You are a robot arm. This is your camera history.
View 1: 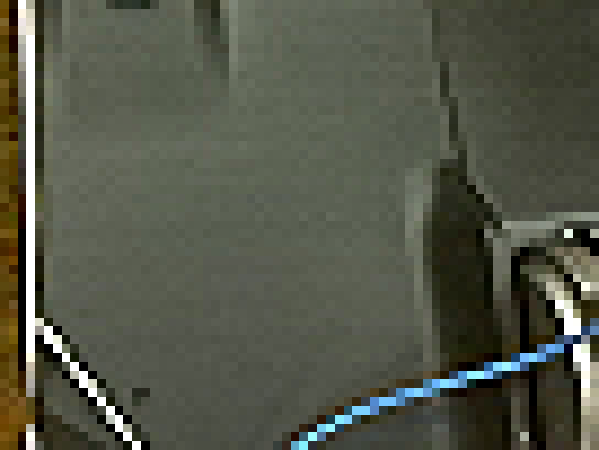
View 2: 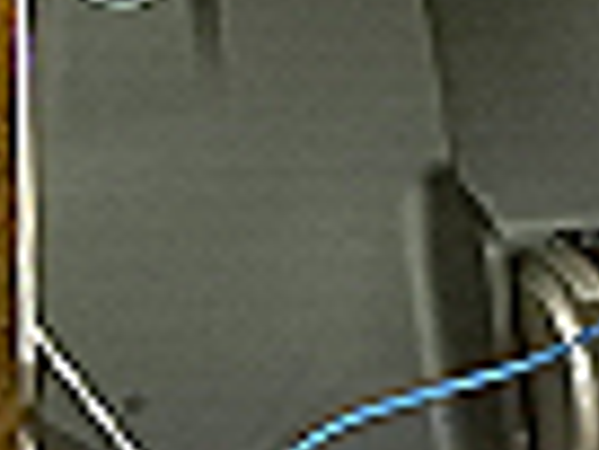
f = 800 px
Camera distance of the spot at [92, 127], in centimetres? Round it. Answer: The depth is 43 cm.
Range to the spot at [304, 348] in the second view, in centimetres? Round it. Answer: Looks like 41 cm.
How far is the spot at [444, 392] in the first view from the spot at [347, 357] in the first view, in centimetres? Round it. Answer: They're about 5 cm apart.
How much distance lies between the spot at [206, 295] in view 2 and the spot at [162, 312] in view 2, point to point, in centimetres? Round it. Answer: ~2 cm
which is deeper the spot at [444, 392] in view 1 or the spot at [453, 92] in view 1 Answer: the spot at [453, 92] in view 1
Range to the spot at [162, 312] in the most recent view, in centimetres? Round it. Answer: About 42 cm.
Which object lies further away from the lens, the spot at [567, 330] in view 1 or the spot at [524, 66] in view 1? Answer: The more distant is the spot at [524, 66] in view 1.
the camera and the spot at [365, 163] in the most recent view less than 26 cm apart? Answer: Nope.
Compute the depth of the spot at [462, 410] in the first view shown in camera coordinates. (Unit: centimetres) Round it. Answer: 40 cm or so.
